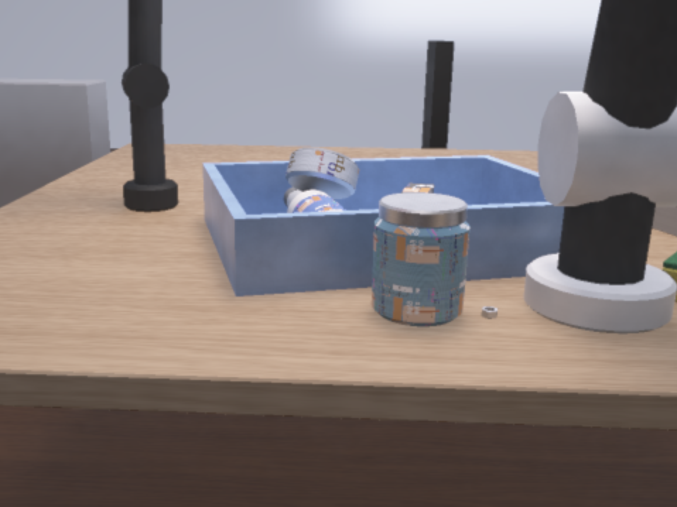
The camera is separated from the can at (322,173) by 83.3 centimeters.
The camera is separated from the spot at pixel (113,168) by 129.5 centimeters.
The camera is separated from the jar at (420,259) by 59.8 centimeters.
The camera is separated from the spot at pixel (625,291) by 61.5 centimeters.
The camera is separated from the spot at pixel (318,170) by 83.3 centimeters.
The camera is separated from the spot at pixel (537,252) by 75.4 centimeters.
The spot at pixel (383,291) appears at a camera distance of 62.2 centimeters.
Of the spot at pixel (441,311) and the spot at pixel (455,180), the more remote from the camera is the spot at pixel (455,180).
